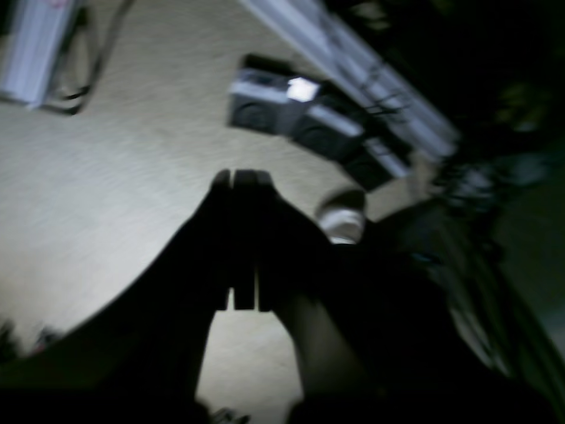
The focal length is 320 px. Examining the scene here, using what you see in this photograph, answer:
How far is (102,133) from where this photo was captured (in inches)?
23.16

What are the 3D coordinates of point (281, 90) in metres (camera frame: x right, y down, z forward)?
(-0.004, -0.202, 0.538)

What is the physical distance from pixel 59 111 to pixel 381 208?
0.658m

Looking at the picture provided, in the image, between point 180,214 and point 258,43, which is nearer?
point 258,43

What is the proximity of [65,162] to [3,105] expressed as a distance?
5.57 inches

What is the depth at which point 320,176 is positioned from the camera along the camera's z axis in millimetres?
671

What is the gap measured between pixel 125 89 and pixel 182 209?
276 millimetres

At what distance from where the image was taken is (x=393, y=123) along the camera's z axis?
1.794ft

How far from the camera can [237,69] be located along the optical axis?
53.0cm

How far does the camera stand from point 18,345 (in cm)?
101.8

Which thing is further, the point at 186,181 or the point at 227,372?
the point at 227,372

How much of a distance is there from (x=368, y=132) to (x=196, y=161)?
330 millimetres

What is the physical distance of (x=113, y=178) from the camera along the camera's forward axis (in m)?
0.651

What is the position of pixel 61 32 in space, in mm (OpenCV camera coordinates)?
(-321, -262, 436)

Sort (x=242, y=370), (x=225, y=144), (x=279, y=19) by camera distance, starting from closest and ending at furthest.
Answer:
(x=279, y=19)
(x=225, y=144)
(x=242, y=370)

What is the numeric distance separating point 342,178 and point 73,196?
0.587m

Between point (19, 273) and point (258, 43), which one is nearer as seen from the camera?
point (258, 43)

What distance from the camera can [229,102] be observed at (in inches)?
21.85

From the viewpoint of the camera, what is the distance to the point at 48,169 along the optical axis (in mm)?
629

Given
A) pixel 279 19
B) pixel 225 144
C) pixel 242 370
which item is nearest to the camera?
pixel 279 19

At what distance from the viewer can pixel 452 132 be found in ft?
1.793

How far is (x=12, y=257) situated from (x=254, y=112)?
2.445ft

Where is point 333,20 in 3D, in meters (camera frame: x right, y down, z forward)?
(0.068, -0.261, 0.447)
